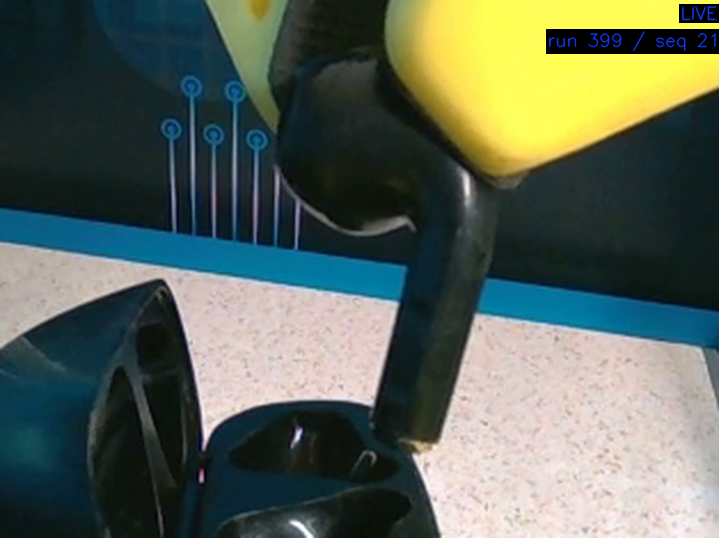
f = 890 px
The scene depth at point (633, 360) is 0.655 metres.
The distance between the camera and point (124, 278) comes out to 0.707 metres.
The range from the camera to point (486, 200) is 0.070 metres.
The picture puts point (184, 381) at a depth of 0.090 metres.
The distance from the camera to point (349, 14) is 0.082 metres.
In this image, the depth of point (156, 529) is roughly 0.066 metres.
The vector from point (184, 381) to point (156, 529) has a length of 0.026 metres.
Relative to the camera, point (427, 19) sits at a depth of 0.063 metres.
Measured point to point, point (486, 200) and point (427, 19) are 0.015 metres apart.
